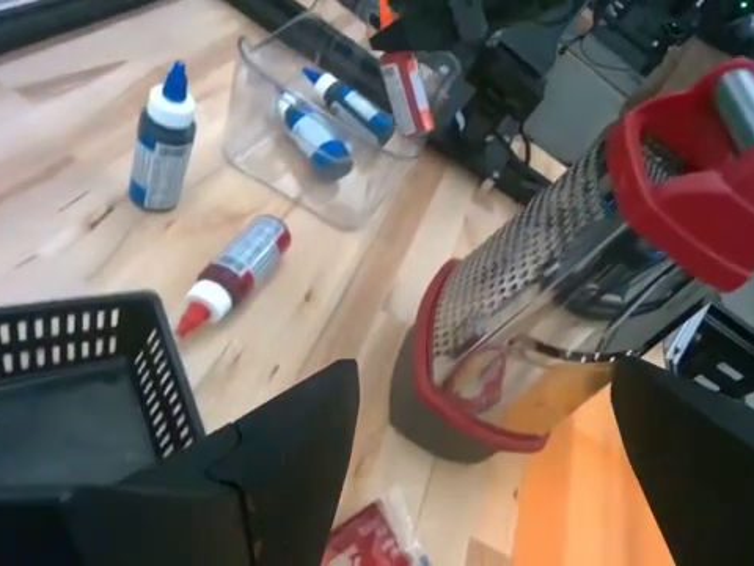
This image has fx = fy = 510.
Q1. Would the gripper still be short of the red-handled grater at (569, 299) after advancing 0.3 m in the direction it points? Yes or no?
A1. No.

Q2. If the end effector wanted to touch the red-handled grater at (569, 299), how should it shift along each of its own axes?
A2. It's 0.057 m right, 0.047 m down and 0.167 m forward in the gripper's frame.

